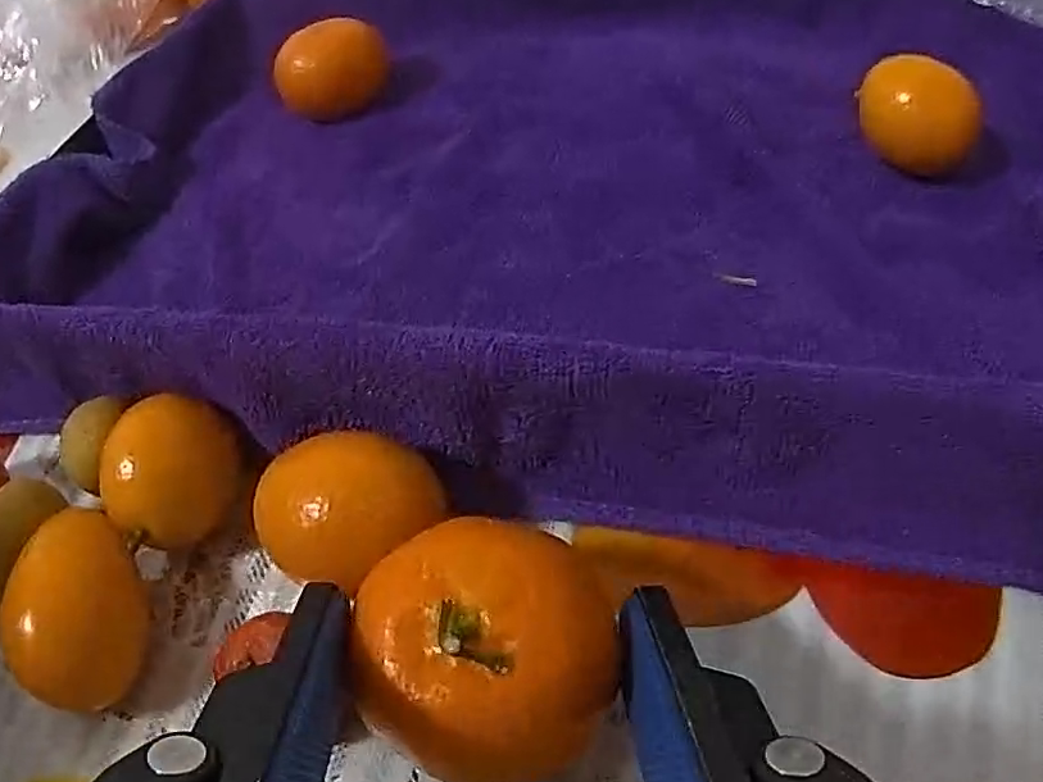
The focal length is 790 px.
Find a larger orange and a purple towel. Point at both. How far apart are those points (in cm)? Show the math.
Larger orange: at (486, 645), depth ~ 10.1 cm
Purple towel: at (608, 258), depth ~ 18.7 cm
Gap across the image ~ 7.3 cm
Depth gap = 18.7 - 10.1 = 8.6 cm
Distance = sqrt(gap across the image**2 + depth gap**2) = sqrt(7.3**2 + 8.6**2) = 11.3 cm
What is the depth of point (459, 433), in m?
0.14
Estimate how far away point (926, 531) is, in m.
0.12
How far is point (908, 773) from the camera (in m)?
0.11
